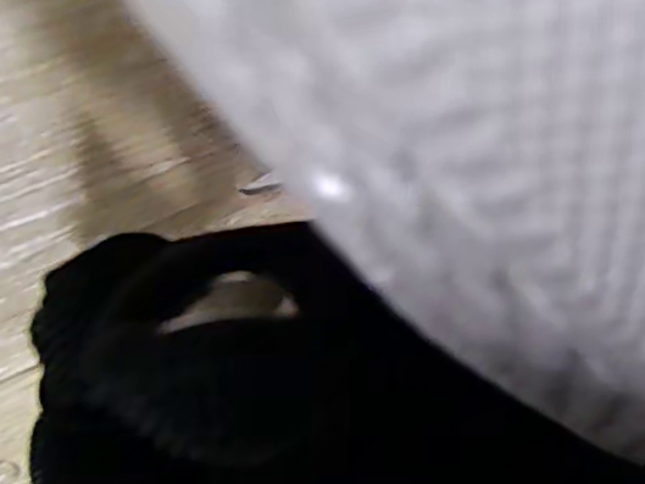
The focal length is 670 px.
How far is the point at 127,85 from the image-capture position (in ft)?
0.315

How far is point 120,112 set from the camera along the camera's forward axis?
9.9cm

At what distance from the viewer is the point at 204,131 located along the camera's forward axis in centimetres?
10.8

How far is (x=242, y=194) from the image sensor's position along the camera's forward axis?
124 mm

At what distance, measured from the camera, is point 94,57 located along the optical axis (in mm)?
91

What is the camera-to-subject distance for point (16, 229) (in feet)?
0.365

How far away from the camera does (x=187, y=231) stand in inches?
4.99

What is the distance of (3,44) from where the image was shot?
8.5 cm

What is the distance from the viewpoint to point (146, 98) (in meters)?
0.099
